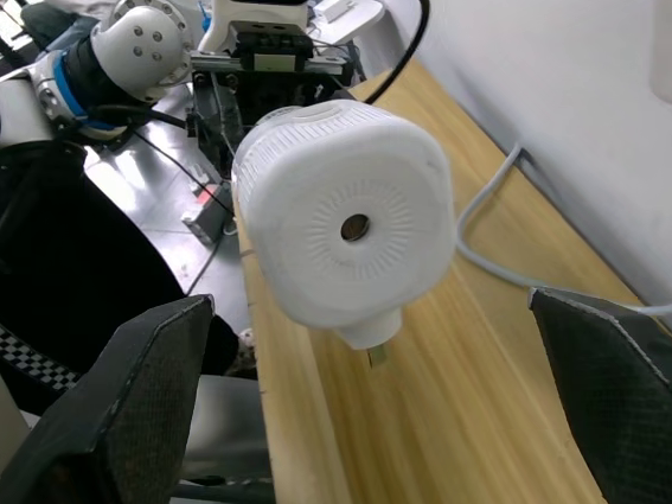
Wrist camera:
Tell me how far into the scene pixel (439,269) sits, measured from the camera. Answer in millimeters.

roughly 142 millimeters

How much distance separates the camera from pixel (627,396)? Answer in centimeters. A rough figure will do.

roughly 7 centimeters

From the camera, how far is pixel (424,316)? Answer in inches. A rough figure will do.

roughly 14 inches

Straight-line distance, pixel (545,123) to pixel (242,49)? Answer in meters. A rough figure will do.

roughly 0.30 meters

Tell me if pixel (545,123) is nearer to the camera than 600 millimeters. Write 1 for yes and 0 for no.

1

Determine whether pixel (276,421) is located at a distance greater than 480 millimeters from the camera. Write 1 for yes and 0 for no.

0

